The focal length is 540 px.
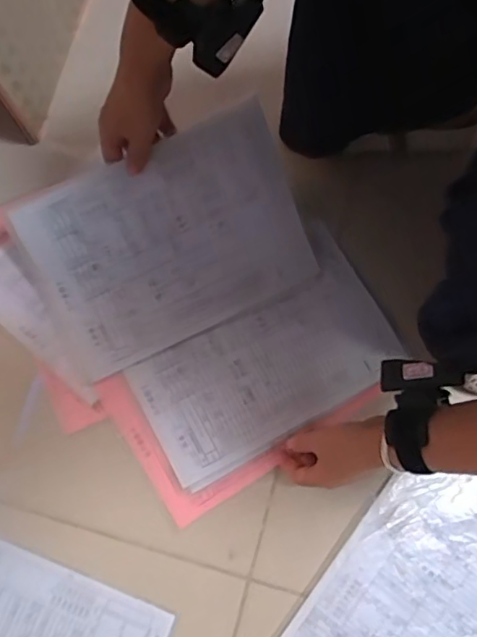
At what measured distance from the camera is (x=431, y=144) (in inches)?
26.37

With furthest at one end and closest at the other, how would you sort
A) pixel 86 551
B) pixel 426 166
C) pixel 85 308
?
pixel 426 166, pixel 85 308, pixel 86 551

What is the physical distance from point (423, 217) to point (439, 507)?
0.33m

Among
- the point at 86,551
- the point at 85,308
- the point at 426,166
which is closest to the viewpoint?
the point at 86,551

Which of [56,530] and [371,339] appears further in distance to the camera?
[371,339]

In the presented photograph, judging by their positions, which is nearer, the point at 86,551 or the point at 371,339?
the point at 86,551

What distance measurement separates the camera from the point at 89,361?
0.60 m

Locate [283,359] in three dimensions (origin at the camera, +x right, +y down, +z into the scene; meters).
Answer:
(0.051, 0.048, 0.625)

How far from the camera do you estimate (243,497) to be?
1.914 ft

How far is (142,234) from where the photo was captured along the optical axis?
2.030 ft

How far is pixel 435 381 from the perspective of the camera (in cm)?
46.8

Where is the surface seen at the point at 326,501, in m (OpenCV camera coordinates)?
(0.095, 0.200, 0.579)

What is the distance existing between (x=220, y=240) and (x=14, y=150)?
296 millimetres

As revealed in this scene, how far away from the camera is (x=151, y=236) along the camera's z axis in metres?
0.62

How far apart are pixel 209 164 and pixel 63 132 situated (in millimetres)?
227

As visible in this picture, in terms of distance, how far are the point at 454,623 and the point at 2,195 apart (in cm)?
71.8

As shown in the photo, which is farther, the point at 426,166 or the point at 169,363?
the point at 426,166

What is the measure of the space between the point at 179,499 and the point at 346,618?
0.21m

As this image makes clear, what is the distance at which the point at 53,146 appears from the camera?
0.70 m

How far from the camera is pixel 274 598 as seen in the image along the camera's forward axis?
1.804ft

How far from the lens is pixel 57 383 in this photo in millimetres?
608

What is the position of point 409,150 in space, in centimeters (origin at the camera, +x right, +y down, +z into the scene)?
(20.0, -19.5, 67.1)

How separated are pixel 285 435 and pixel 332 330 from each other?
0.14 meters
